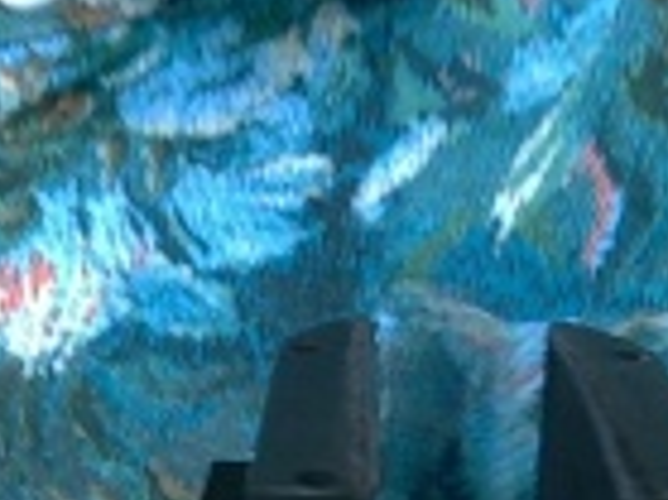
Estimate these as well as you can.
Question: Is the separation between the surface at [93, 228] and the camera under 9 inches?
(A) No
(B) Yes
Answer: B

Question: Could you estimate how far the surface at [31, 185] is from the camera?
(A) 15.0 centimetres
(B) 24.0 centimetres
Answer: A

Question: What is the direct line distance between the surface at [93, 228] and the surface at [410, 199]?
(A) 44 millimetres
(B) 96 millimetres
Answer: A

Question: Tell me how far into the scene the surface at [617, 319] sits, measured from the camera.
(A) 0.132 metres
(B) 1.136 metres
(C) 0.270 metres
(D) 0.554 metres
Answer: A

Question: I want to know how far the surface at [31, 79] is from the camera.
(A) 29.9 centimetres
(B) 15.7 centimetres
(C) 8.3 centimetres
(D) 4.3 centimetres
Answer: B

